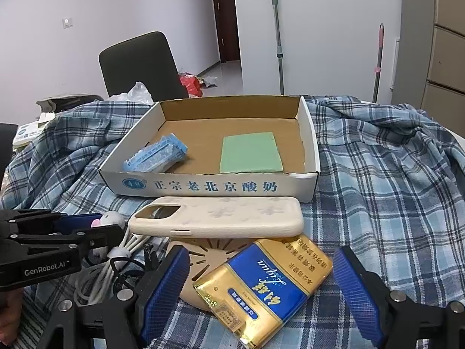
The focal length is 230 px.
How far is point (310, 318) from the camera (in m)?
0.143
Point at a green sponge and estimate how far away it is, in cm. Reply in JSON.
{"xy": [244, 153], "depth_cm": 27.9}
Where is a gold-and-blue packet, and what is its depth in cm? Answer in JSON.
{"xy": [253, 293], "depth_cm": 13.2}
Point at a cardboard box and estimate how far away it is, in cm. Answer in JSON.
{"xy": [201, 122], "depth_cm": 35.5}
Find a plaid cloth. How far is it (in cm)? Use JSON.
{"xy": [400, 192], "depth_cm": 22.5}
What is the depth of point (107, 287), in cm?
15.2
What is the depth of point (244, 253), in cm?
15.0
